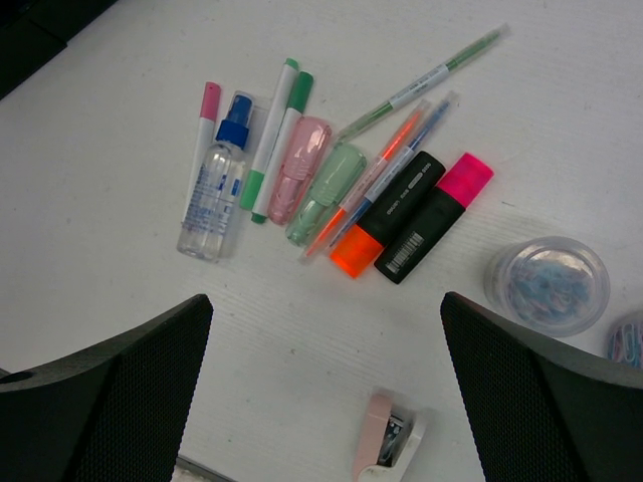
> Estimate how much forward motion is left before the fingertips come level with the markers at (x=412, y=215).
Approximately 0.118 meters.
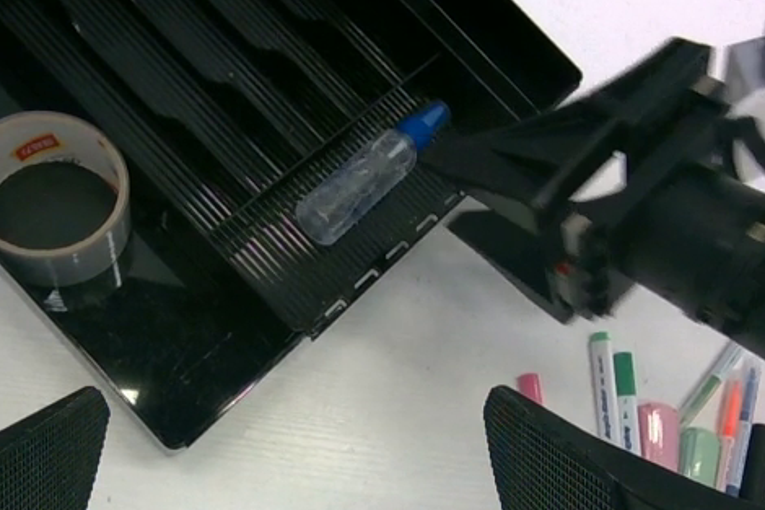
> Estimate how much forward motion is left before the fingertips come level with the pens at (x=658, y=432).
Approximately 0.141 meters.
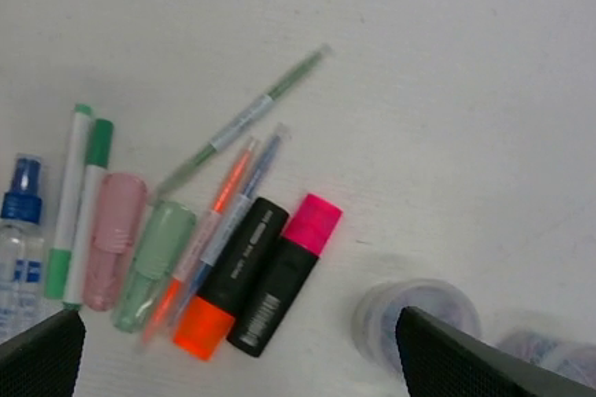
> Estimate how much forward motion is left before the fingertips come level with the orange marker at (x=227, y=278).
Approximately 0.113 meters.
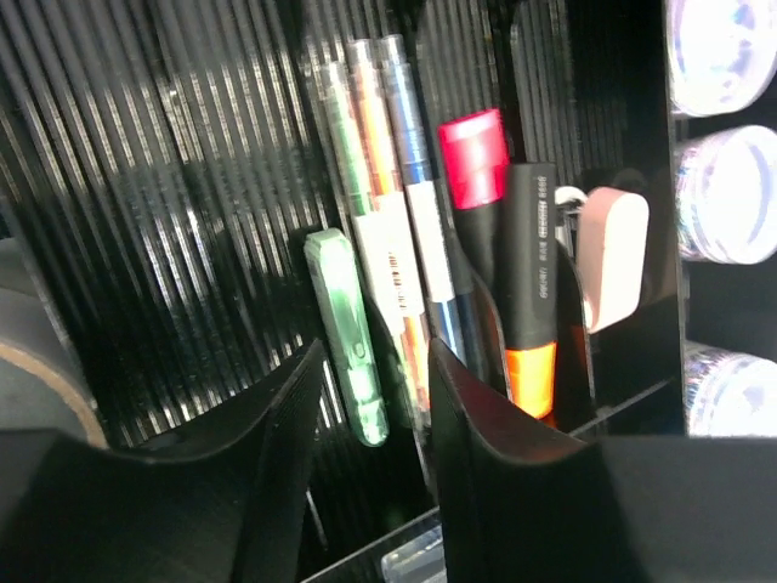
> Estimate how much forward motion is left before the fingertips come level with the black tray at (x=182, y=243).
Approximately 0.035 meters.
